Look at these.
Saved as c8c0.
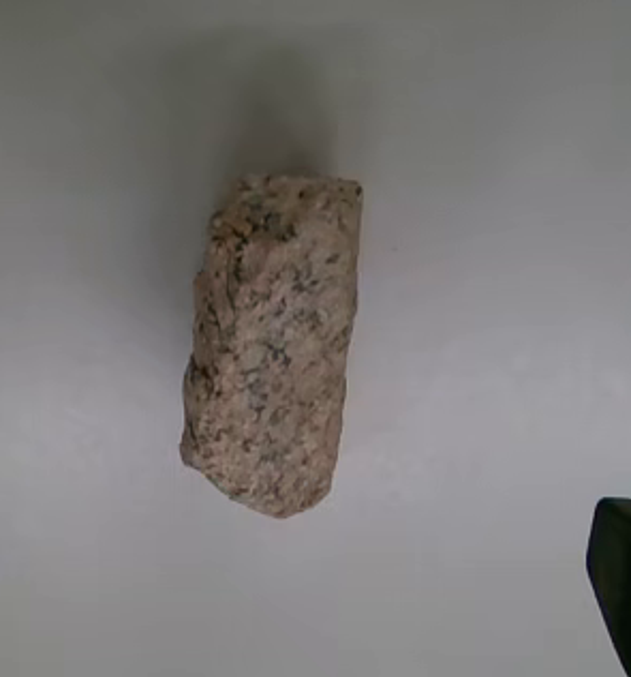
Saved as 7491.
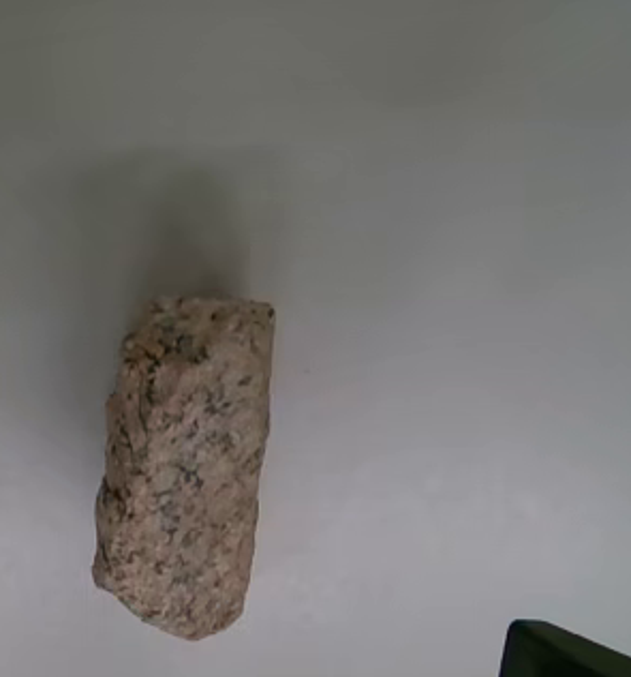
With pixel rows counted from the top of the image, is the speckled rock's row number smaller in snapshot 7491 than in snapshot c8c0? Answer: no
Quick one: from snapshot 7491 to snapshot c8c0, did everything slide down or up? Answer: up
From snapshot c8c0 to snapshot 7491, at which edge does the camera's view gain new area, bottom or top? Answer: top
